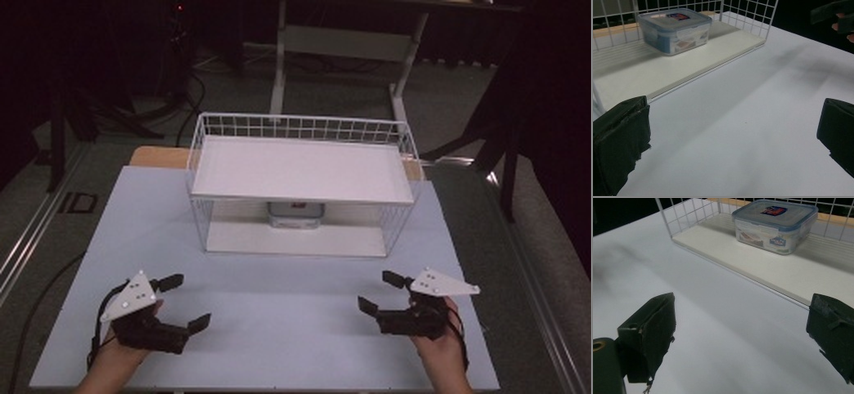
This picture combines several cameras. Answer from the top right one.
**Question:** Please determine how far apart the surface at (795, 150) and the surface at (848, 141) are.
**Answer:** 15.1 cm.

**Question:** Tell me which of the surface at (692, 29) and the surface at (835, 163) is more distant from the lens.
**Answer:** The surface at (692, 29).

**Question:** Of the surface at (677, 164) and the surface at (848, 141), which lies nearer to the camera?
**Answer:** The surface at (848, 141).

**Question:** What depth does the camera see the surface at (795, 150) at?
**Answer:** 21.5 cm.

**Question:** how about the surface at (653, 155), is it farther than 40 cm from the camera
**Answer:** No.

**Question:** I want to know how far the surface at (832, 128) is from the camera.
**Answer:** 8.3 cm.

